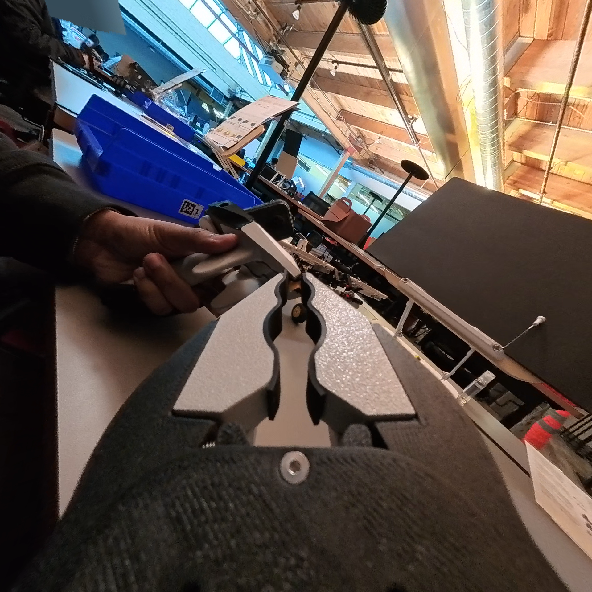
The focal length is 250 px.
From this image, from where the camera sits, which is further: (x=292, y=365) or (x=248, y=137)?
(x=248, y=137)

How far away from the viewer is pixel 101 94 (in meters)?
1.112

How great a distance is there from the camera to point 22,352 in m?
0.192

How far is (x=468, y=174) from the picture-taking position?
14.525ft

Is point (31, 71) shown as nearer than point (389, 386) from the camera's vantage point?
No

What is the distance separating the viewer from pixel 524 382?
143.1 cm

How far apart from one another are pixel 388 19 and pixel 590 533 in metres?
3.517

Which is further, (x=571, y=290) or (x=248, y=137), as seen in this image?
(x=248, y=137)

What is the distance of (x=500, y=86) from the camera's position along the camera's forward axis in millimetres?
2460

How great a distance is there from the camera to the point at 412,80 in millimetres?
2862

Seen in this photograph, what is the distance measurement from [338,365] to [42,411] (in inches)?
6.91

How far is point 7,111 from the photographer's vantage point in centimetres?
165.1

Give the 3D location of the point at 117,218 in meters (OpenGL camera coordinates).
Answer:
(-0.147, 0.064, -0.204)

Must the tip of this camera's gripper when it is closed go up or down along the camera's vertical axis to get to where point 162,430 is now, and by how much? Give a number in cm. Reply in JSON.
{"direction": "down", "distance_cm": 4.7}

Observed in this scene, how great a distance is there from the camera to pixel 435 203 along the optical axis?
23.29 inches

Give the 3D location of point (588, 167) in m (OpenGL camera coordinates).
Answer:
(3.691, 1.619, -3.138)

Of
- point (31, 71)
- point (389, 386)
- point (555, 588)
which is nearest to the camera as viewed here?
point (555, 588)

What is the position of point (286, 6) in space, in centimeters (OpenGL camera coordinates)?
(-16.0, 510.0, -438.2)

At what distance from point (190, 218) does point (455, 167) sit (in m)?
5.193

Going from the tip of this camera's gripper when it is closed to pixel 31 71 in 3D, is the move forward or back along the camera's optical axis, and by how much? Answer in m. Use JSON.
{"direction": "forward", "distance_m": 1.273}

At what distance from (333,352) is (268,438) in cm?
15.1

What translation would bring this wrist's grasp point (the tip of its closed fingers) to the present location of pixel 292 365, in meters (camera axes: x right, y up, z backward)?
(-0.005, -0.097, -0.143)

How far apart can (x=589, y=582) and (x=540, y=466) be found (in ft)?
0.870

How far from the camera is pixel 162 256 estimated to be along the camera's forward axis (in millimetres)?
194

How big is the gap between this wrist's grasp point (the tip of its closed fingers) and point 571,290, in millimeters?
520

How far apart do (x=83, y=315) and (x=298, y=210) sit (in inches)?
98.20

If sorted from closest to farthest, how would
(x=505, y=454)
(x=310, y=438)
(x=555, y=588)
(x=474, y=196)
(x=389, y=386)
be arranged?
(x=555, y=588) < (x=389, y=386) < (x=310, y=438) < (x=505, y=454) < (x=474, y=196)
